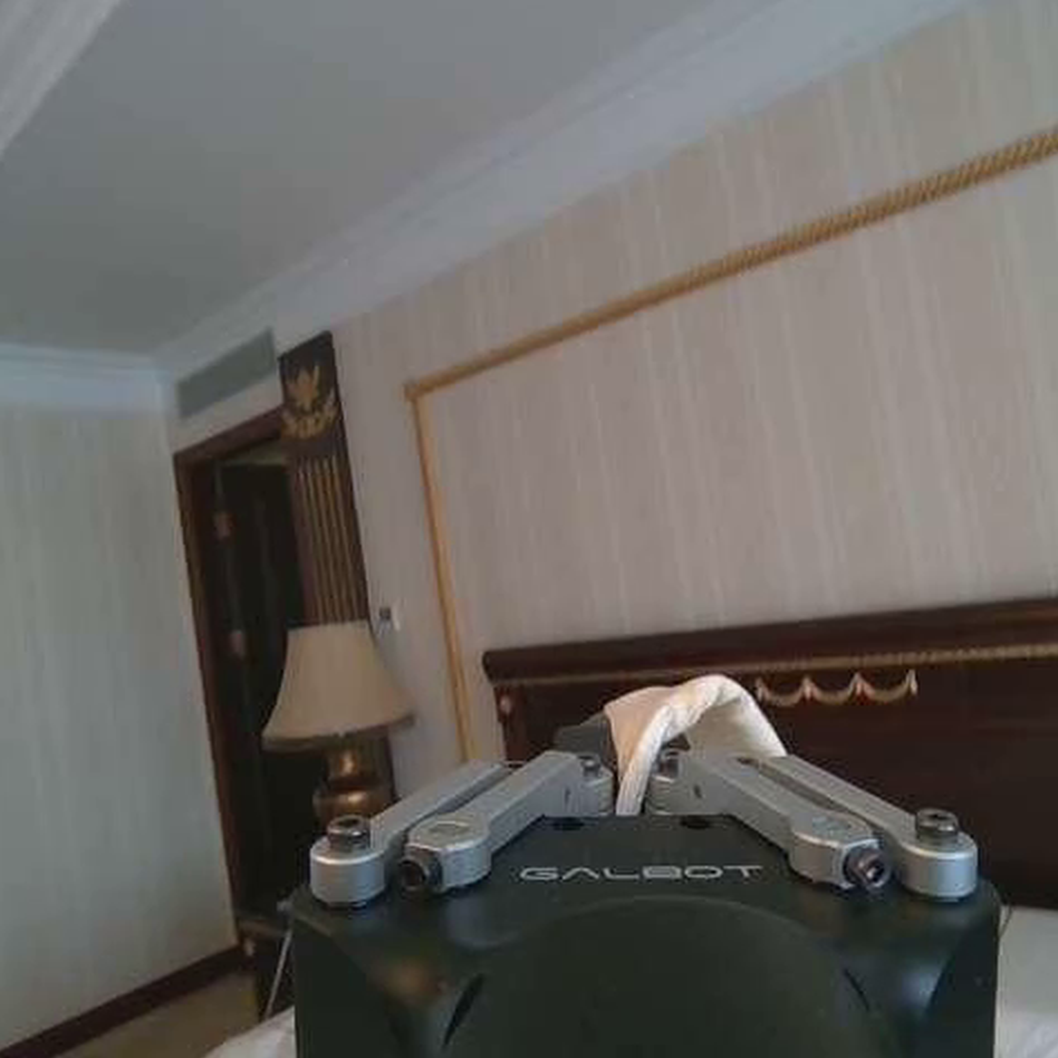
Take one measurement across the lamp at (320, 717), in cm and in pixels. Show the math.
Real size: about 31.9 cm
Opposite edges: (275, 706), (381, 732)
Apparent size = sqrt((381 - 275)^2 + (732 - 706)^2) = 109 px
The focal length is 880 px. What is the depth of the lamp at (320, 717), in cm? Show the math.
Distance = focal length * real size / apparent size = 880 * 31.9 / 109 = 257.5 cm
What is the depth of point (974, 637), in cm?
159.2
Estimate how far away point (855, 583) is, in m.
1.795
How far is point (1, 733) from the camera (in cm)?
304.1
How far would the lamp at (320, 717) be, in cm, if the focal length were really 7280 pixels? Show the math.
Distance = focal length * real size / apparent size = 7280 * 31.9 / 109 = 2130.6 cm
